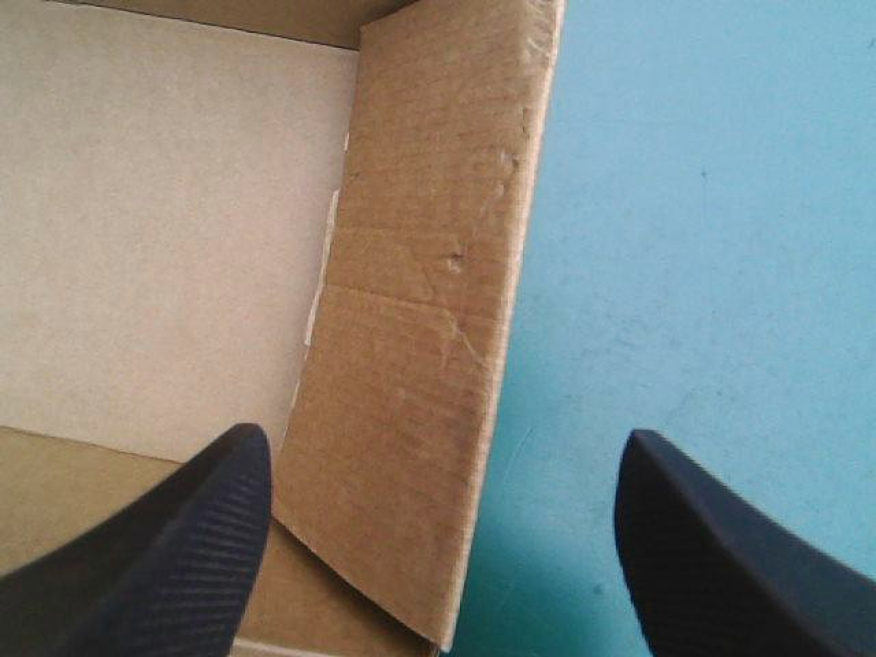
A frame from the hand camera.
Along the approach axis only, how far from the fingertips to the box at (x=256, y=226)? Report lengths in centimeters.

Roughly 16.6 centimeters

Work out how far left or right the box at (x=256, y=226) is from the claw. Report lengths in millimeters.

Left by 75 millimeters

